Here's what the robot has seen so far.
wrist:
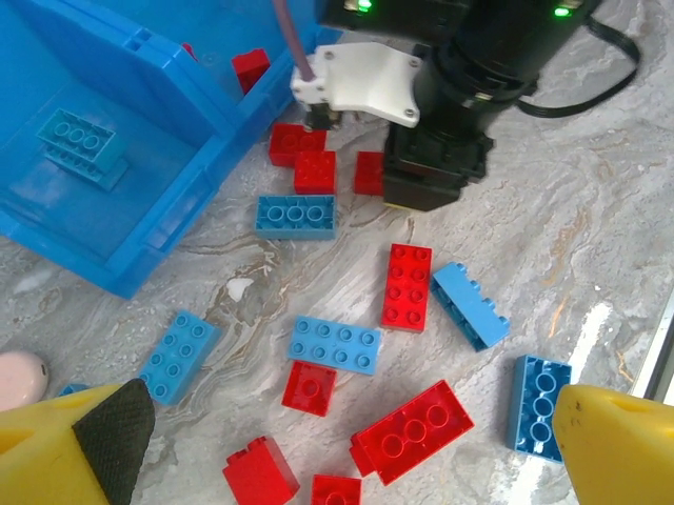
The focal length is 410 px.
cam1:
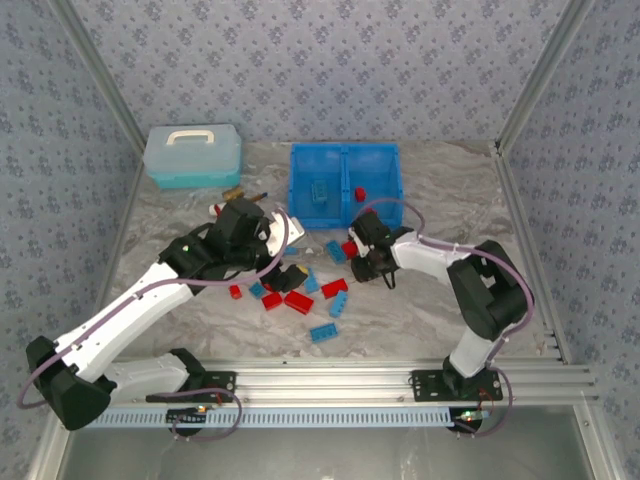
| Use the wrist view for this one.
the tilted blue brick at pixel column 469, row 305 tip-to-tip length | 6.3 centimetres. |
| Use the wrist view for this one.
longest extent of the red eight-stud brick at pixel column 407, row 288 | 6.3 centimetres. |
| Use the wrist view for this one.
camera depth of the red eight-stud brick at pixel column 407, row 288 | 30.9 centimetres. |
